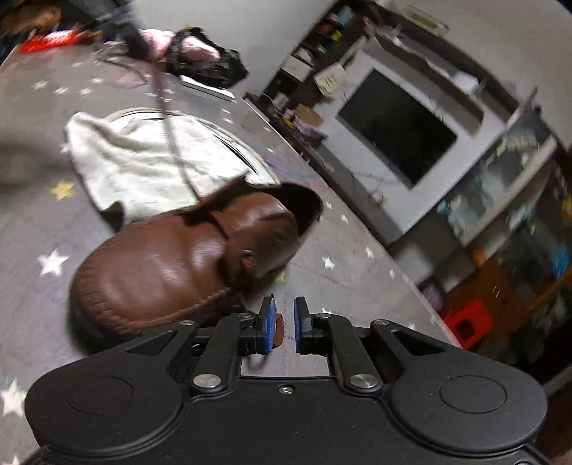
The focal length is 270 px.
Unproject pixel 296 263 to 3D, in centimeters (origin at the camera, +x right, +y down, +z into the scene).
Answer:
(1.3, 3.4, 34.3)

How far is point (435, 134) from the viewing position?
6.254 ft

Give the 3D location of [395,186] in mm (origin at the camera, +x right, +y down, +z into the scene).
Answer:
(979, -454, 2233)

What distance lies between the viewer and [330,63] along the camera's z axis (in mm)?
2149

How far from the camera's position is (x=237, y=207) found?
19.3 centimetres

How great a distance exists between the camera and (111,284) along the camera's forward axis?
0.430 ft

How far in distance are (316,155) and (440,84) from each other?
1332 millimetres

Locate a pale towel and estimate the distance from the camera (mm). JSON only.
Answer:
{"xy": [143, 161], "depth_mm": 292}

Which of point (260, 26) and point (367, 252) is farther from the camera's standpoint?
point (260, 26)

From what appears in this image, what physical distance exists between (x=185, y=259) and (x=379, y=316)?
1.025ft

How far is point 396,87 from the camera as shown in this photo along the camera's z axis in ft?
6.602

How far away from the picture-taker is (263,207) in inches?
7.72

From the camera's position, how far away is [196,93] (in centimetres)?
56.0

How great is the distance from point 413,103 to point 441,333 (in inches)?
86.19

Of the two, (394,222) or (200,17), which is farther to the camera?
(394,222)

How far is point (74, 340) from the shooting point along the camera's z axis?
0.125m

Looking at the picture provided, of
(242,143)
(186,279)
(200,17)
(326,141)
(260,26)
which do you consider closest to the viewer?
(186,279)

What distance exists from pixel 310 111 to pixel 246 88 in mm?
688
